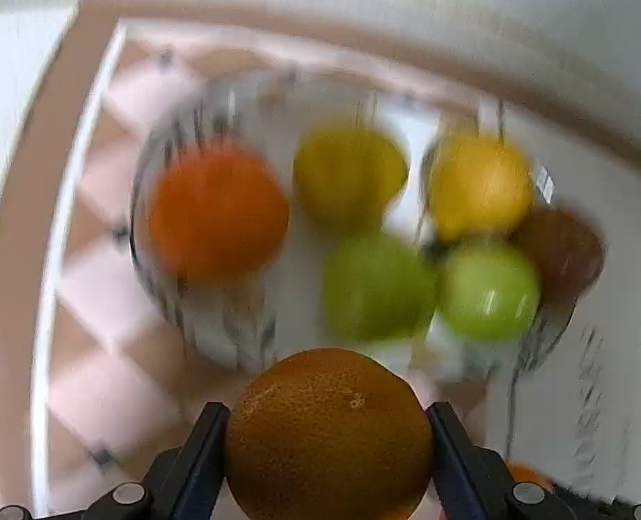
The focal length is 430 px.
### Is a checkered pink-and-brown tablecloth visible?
Yes.

